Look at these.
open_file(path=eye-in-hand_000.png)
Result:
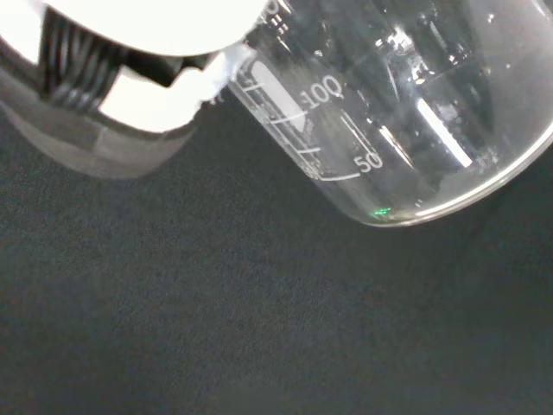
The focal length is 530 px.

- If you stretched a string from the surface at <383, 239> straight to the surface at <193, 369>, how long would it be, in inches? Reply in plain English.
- About 5.4 inches apart.
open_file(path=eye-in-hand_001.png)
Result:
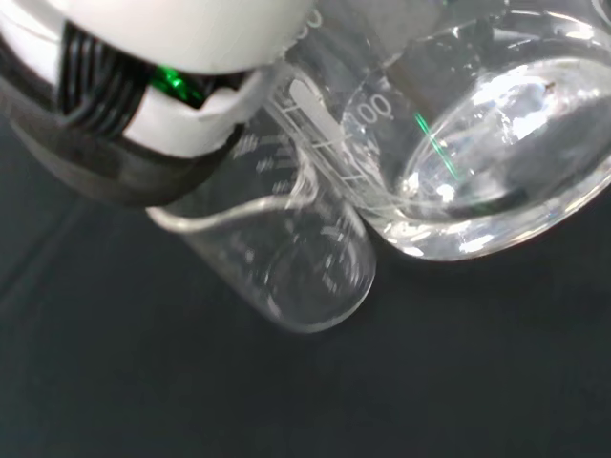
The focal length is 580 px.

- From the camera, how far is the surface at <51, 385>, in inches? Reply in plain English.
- About 12.8 inches from the camera.
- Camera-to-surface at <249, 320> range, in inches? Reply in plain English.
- 11.6 inches or so.
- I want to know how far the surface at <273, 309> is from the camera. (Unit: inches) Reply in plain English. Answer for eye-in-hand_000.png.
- About 12.4 inches.
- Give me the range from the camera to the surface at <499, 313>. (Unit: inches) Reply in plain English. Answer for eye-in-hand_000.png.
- That's 15.0 inches.
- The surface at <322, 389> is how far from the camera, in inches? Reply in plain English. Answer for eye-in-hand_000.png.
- Around 13.8 inches.
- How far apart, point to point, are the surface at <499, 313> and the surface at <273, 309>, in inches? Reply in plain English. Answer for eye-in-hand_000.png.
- Close to 6.9 inches.
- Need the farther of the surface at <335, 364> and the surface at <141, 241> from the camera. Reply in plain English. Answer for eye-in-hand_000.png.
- The surface at <335, 364>, it's more distant.
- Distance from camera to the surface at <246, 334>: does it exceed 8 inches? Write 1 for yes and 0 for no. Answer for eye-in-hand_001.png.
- 1
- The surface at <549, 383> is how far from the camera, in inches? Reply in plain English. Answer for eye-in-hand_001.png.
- The depth is 8.9 inches.
